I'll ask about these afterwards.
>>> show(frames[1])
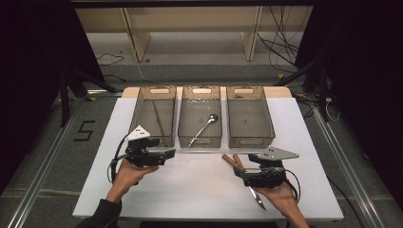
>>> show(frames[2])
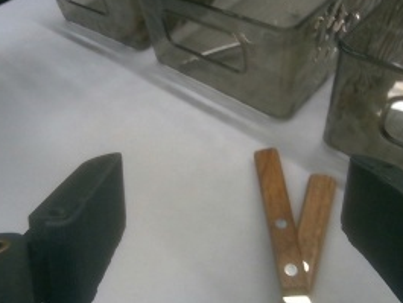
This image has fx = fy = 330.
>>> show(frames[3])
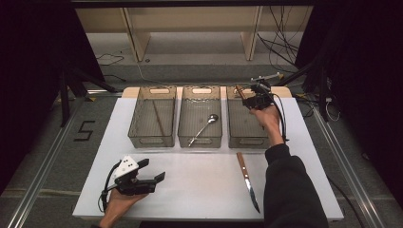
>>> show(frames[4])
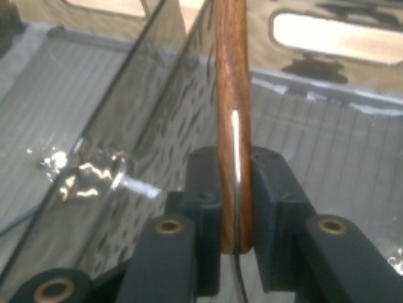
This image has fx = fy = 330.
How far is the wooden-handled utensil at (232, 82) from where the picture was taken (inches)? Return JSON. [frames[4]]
{"answer_in": 3.7}
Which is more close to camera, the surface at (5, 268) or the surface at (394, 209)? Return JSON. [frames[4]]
{"answer": "surface at (5, 268)"}
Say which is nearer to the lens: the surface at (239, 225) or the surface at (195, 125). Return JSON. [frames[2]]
{"answer": "surface at (239, 225)"}
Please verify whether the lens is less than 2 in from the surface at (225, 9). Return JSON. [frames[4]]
{"answer": false}
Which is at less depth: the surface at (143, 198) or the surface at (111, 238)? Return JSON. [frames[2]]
{"answer": "surface at (111, 238)"}
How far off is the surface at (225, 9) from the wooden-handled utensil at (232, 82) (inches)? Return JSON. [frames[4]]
{"answer_in": 0.9}
